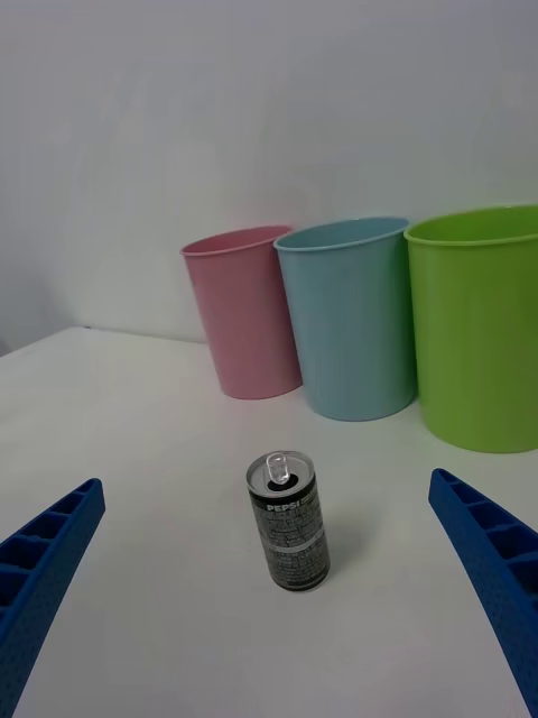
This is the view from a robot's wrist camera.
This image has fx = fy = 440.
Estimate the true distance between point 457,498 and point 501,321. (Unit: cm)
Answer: approx 31.9 centimetres
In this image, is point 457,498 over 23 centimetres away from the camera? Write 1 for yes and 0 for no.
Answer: 0
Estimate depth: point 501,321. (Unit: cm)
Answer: Looks like 39.2 centimetres.
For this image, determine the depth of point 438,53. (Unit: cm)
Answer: 46.3 centimetres.
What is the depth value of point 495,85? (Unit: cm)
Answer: The camera is 44.8 centimetres from point 495,85.
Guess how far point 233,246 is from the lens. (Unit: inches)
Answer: That's 27.1 inches.
